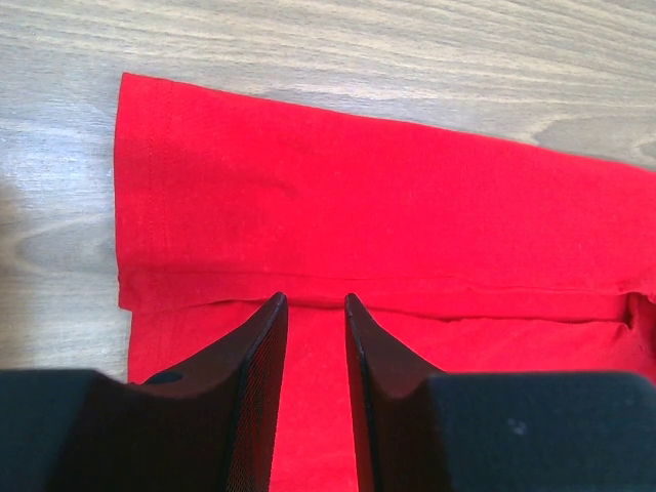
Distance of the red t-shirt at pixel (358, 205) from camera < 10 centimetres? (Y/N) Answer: N.
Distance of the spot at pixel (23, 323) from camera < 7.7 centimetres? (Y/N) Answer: N.
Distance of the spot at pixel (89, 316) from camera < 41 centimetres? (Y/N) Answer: Y.
